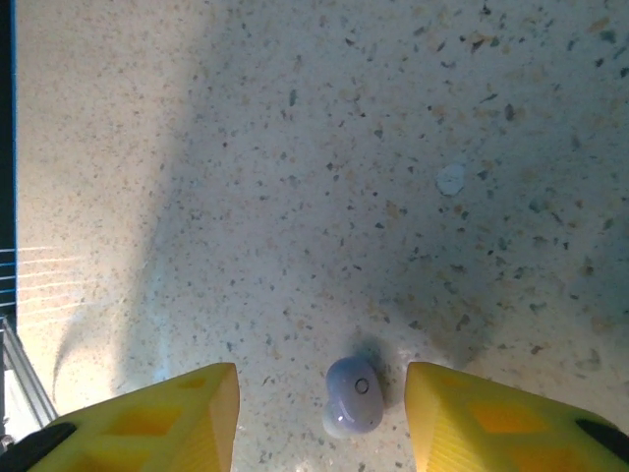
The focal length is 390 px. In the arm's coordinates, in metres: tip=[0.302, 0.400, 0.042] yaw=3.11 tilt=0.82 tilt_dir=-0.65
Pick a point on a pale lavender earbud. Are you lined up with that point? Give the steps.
Pale lavender earbud: at (355, 408)
Where the gripper would land if lowered vertically: (384, 354)
Gap right in the picture ≈ -0.004 m
Gap up in the picture ≈ -0.014 m
Picture right, in the arm's axes = (cos(yaw), sin(yaw)) = (cos(3.11), sin(3.11)) = (-1.000, 0.032)
Picture up, in the arm's axes = (-sin(yaw), cos(yaw)) = (-0.032, -1.000)
Move = gap right × picture right + gap up × picture up = -0.004 × (-1.000, 0.032) + (-0.014) × (-0.032, -1.000) = (0.004, 0.014) m
New position = tip + move = (0.302, 0.400) + (0.004, 0.014) = (0.306, 0.414) m
Length of the move = √(0.004² + 0.014²) = 0.015 m
Lined up (within 0.02 m)? 0.015 < 0.02, so yes
